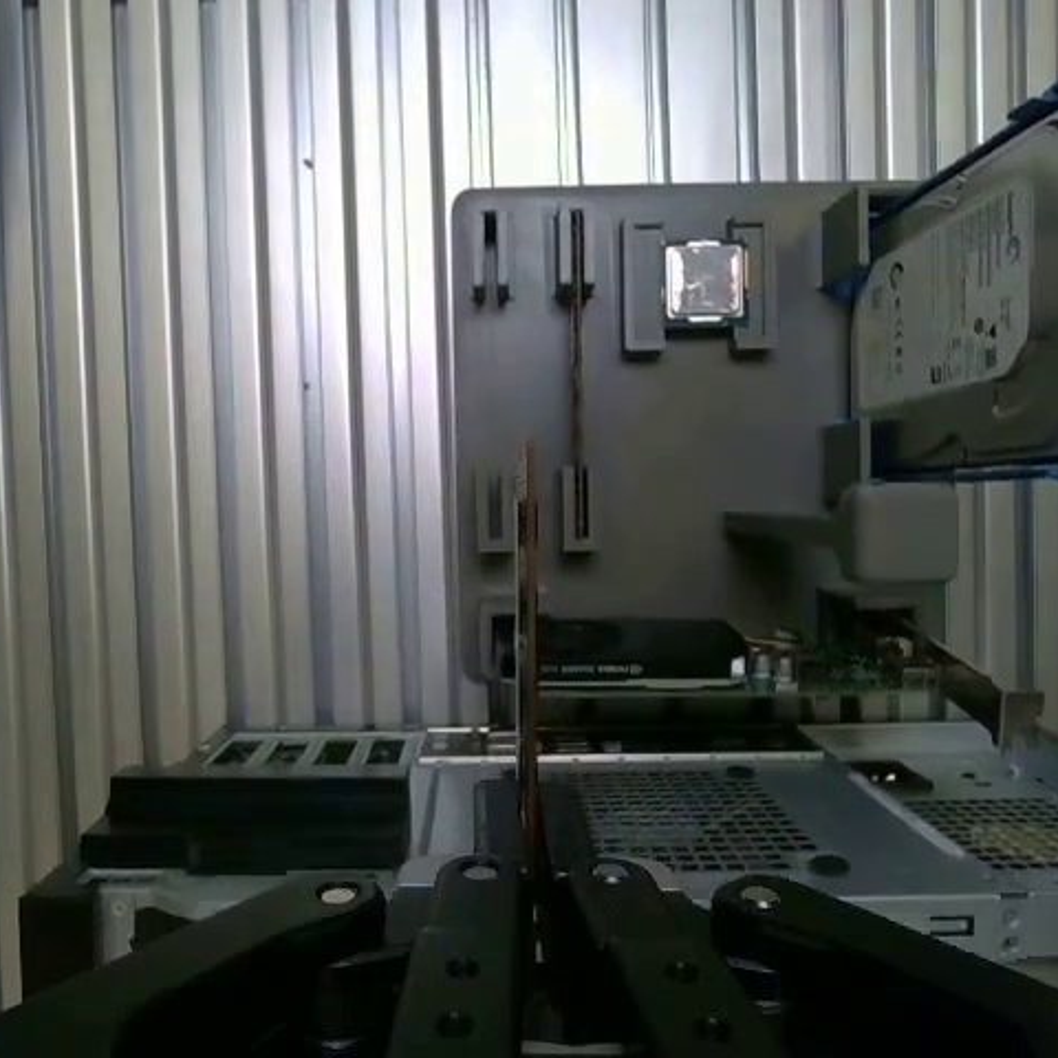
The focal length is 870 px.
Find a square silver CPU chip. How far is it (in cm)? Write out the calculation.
Position in the image: (706, 270)
Edge pixels: (705, 241), (705, 325)
Size in pixels = 325 − 241 = 84 px
Actual size ≈ 3.5 cm
Distance = focal length × actual size ÷ size in pixels = 870 × 3.5 ÷ 84 = 36.2 cm
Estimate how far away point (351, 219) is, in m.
0.384
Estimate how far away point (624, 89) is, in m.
0.381
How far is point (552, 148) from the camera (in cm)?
38.2
